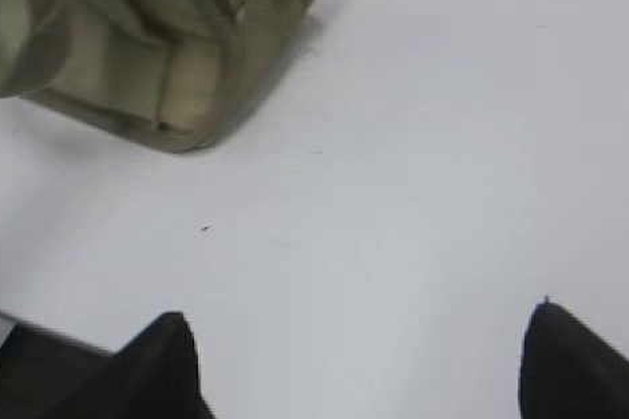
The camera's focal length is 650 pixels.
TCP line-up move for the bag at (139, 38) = Left 5.0 inches, then up 0.5 inches.
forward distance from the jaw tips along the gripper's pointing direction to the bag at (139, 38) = 12.1 inches.
